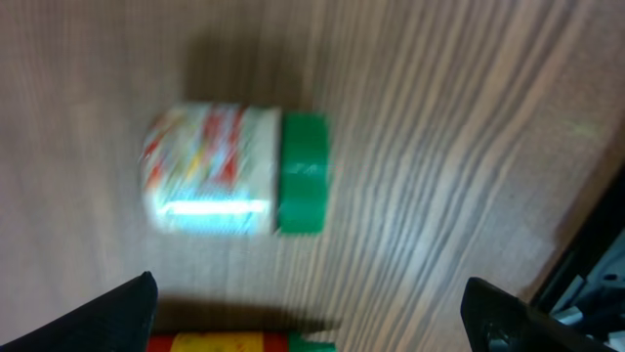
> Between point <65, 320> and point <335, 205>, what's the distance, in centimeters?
17.4
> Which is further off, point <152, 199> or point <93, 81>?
point <93, 81>
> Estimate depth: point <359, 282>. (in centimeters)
26.1
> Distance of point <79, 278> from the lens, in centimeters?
24.4
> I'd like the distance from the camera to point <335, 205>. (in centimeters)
22.4
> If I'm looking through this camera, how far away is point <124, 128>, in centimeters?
19.0
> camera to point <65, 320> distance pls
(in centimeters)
6.5
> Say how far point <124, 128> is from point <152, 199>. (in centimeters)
7.4
